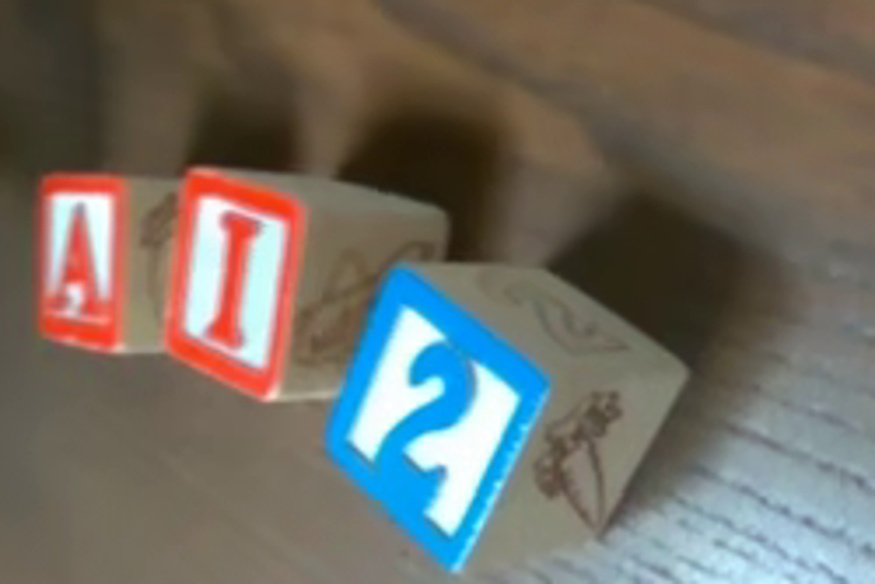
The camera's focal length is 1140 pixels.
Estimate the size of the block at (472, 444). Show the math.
Physical span ≈ 4.0 cm
Opposite edges: (418, 542), (563, 283)
Span in pixels = √((563 - 418)² + (542 - 283)²) = 297 px
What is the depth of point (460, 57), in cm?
17.2
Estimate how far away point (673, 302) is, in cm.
14.9
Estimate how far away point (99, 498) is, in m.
0.26
